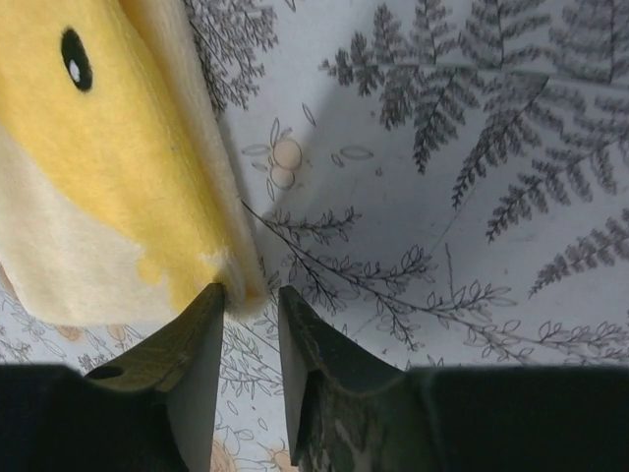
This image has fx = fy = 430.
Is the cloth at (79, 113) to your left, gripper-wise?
yep
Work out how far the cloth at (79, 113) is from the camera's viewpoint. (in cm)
16.0 centimetres
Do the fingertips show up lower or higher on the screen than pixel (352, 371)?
higher
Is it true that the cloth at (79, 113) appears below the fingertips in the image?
nope
